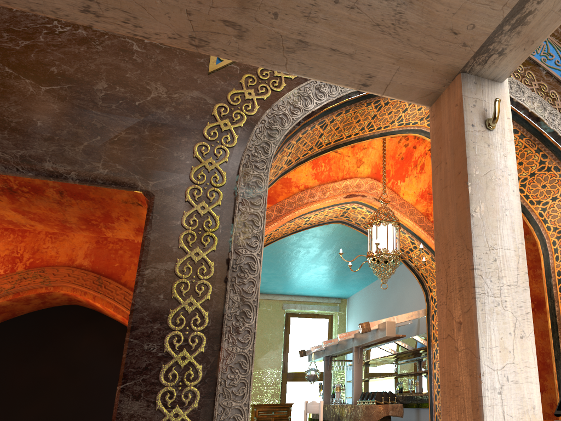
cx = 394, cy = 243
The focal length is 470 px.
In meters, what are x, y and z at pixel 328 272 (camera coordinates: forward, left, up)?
(11.99, 1.65, -0.74)

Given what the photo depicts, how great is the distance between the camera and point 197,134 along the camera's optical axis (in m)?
3.45

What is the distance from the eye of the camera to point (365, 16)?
57.1 inches

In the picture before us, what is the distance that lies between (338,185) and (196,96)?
3771 millimetres

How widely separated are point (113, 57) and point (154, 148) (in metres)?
0.76

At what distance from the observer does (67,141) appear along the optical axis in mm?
3089

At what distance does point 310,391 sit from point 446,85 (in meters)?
13.4

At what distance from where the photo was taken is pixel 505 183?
163 cm

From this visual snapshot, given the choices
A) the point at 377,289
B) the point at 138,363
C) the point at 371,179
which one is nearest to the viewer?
the point at 138,363

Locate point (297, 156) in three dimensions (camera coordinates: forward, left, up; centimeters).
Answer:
(458, 95, 86)

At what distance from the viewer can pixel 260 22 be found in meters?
1.46

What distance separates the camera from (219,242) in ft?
10.8

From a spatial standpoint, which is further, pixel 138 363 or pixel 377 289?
pixel 377 289

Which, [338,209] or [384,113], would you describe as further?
[338,209]

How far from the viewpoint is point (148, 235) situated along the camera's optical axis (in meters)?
3.12

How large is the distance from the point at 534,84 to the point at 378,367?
8.56 metres

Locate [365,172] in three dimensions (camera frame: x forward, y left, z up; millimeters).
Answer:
(7430, 463, 1139)

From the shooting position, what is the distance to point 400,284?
37.2ft

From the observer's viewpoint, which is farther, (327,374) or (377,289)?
(377,289)

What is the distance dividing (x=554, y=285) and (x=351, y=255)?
5.72 meters

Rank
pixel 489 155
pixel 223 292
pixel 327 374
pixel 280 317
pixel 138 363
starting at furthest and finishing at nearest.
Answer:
pixel 280 317 > pixel 327 374 > pixel 223 292 > pixel 138 363 > pixel 489 155

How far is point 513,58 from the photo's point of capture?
1.65 m

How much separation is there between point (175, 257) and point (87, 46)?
1678 millimetres
